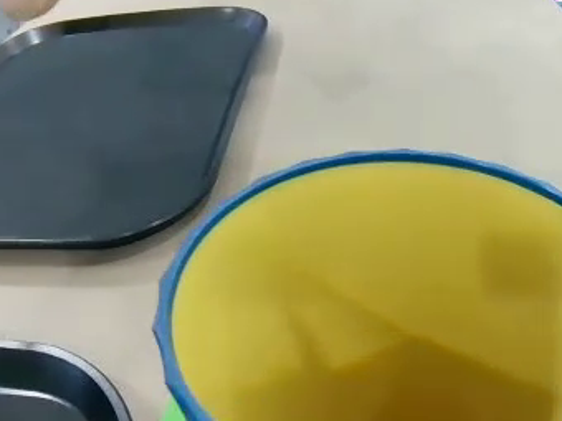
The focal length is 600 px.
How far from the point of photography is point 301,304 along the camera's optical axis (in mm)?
128

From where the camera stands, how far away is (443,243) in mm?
121

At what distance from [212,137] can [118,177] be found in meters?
0.063

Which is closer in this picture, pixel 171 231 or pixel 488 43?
pixel 171 231

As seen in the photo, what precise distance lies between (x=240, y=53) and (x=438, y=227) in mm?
377

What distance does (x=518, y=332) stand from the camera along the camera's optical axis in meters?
0.116

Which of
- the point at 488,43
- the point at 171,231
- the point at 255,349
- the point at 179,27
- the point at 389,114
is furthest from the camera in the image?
the point at 179,27

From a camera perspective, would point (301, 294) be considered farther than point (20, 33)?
No

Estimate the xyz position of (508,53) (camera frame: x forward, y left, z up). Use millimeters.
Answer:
(461, -185, 133)

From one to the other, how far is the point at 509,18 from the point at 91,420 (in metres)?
0.517

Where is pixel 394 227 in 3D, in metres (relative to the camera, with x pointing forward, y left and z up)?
(0.124, -0.024, -0.003)

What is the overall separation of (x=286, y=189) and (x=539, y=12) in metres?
0.553

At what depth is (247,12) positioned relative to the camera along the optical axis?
0.523m

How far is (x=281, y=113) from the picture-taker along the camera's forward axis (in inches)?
15.26

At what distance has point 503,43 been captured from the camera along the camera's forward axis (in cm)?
48.2

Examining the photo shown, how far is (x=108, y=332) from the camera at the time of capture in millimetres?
243

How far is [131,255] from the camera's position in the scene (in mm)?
282

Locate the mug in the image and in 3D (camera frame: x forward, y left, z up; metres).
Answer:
(412, 359), at (0.136, -0.031, -0.035)
